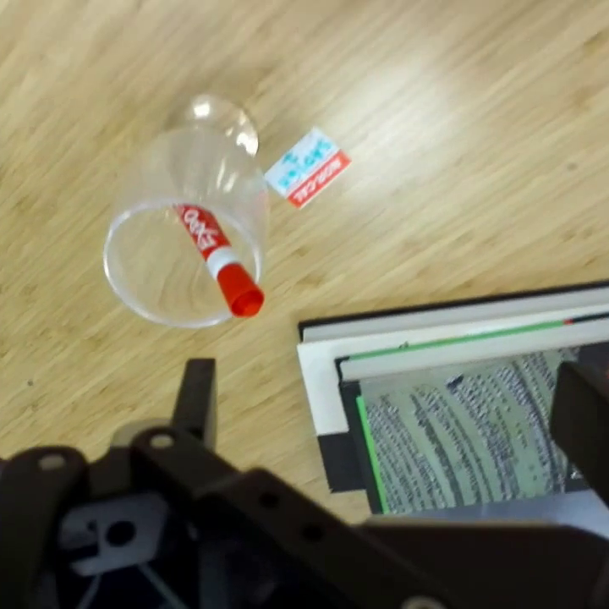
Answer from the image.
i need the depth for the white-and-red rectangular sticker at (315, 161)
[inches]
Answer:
16.8 inches.
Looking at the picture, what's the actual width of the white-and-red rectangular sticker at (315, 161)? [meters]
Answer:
0.037 meters.
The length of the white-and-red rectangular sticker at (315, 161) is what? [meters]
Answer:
0.053 meters.
